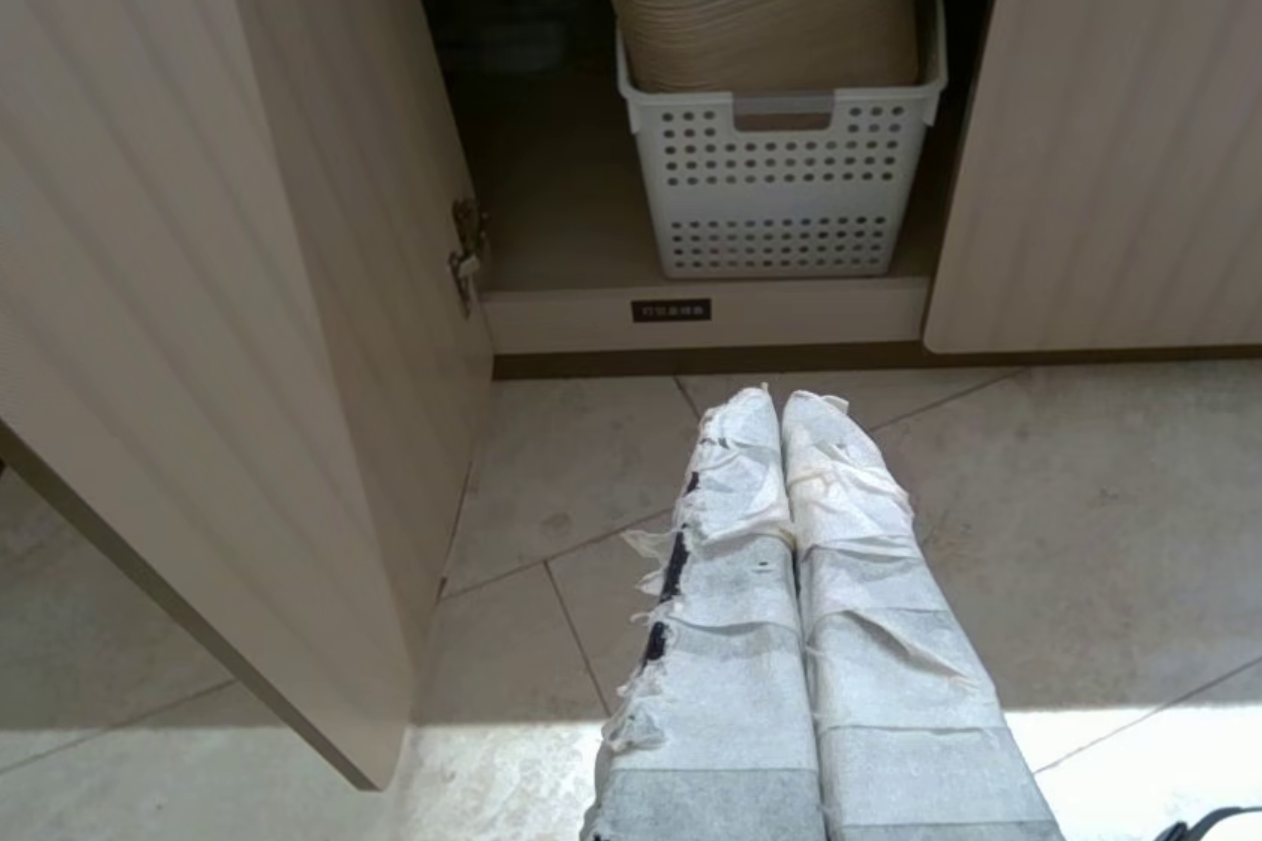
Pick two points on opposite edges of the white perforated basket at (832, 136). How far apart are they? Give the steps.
Actual size ≈ 24.0 cm
Edges: (645, 176), (936, 114)
Size in the image = sqrt((936 - 645)^2 + (176 - 114)^2) = 298 px
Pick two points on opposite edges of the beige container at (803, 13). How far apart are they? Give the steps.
Actual size ≈ 23.2 cm
Edges: (618, 13), (915, 13)
Size in the image = 915 - 618 = 297 px
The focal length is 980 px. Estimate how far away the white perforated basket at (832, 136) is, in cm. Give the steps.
Depth = focal length * actual size / size in the image = 980 * 24.0 / 298 = 78.9 cm
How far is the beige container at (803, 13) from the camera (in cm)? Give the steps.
Depth = focal length * actual size / size in the image = 980 * 23.2 / 297 = 76.6 cm
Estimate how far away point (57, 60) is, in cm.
36.0
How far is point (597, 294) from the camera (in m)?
0.860
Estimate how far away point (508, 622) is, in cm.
81.1
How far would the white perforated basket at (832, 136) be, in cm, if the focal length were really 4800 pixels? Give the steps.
Depth = focal length * actual size / size in the image = 4800 * 24.0 / 298 = 386.6 cm
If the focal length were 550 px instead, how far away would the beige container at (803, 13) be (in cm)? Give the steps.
Depth = focal length * actual size / size in the image = 550 * 23.2 / 297 = 43.0 cm
